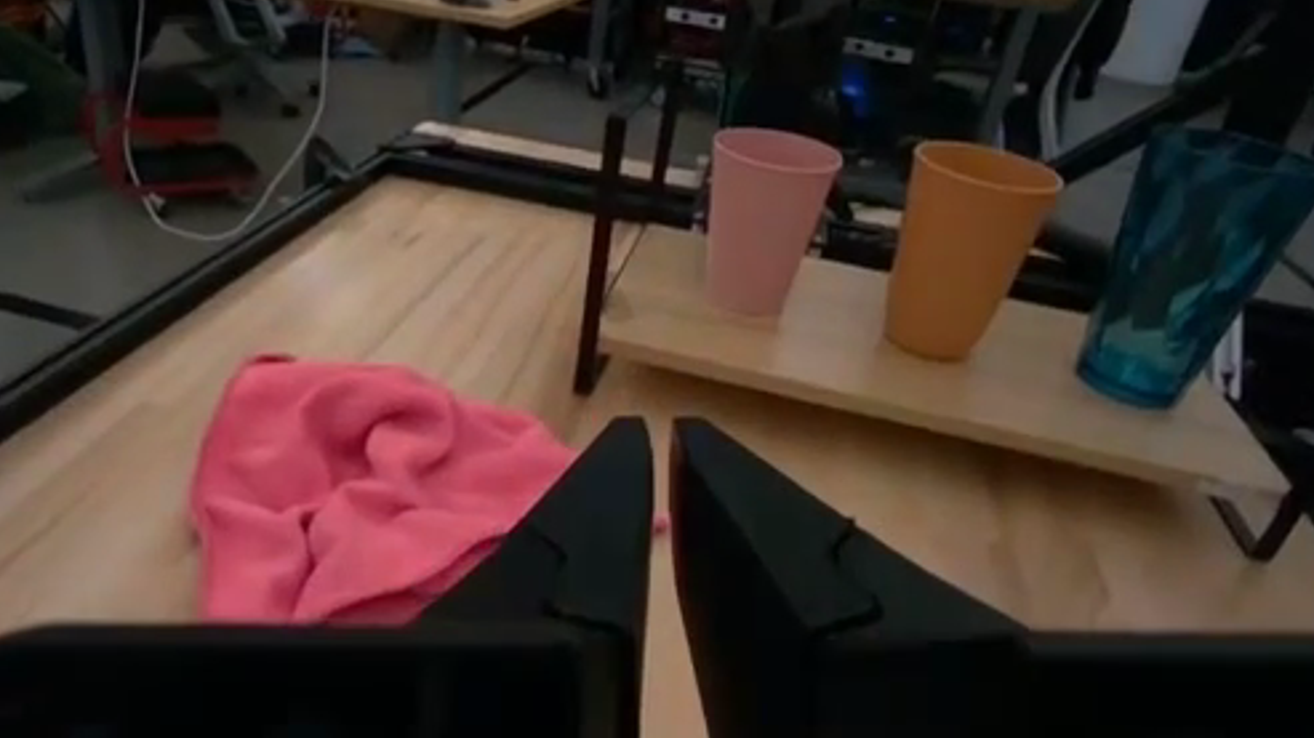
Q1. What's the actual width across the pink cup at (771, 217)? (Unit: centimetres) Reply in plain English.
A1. The breadth of the pink cup at (771, 217) is about 6.9 centimetres.

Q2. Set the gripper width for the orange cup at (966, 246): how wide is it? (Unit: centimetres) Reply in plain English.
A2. To grasp the orange cup at (966, 246), the gripper must open about 7.2 centimetres.

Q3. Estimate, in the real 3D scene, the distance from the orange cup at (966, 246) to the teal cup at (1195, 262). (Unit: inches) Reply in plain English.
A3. The distance from the orange cup at (966, 246) to the teal cup at (1195, 262) is 5.1 inches.

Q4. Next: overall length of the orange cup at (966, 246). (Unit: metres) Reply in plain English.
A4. A ruler laid along the orange cup at (966, 246) would read about 0.137 metres.

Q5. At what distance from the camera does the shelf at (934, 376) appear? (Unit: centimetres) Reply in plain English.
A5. The shelf at (934, 376) sits 53.7 centimetres from the camera.

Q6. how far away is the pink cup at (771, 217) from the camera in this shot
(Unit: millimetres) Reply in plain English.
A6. From the lens, the pink cup at (771, 217) is about 536 millimetres away.

